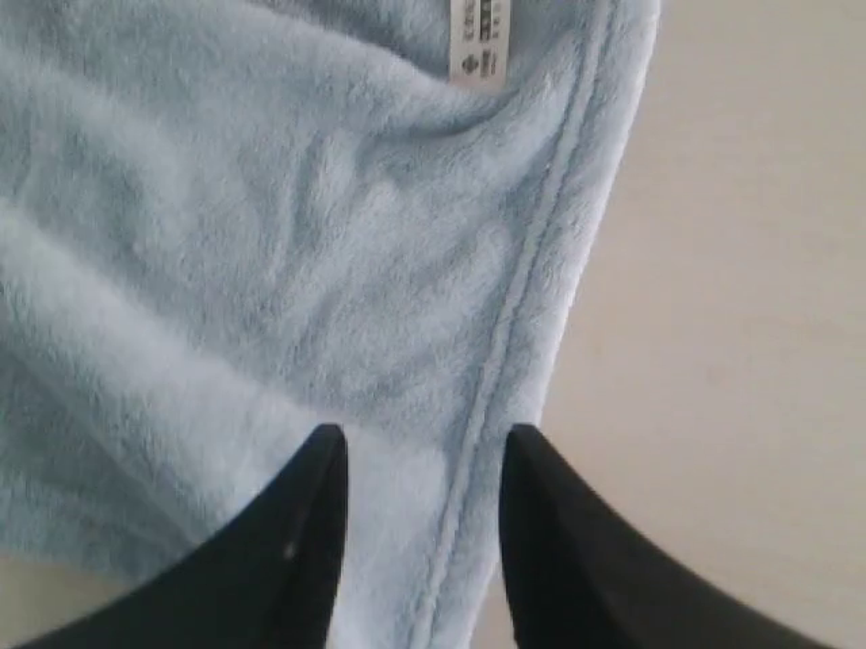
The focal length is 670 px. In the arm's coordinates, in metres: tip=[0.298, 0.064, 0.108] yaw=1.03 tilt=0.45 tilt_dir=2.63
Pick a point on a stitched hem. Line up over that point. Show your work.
Stitched hem: pixel (520, 311)
Going straight down, the gripper lands at: (427, 417)
Offset right in the image: about 0.032 m
Offset up in the image: about 0.038 m
Image right, in the arm's axes = (cos(yaw), sin(yaw)) = (cos(1.03), sin(1.03)) = (0.515, 0.857)
Image up, in the arm's axes = (-sin(yaw), cos(yaw)) = (-0.857, 0.515)
Move = offset right * image right + offset up * image up = 0.032 * (0.515, 0.857) + 0.038 * (-0.857, 0.515) = (-0.016, 0.047) m
Goal = tip + move = (0.298, 0.064) + (-0.016, 0.047) = (0.282, 0.111) m
Length of the move = sqrt((-0.016)^2 + 0.047^2) = 0.050 m
Lined up before moving (within 0.02 m)? 0.050 >= 0.02, so no
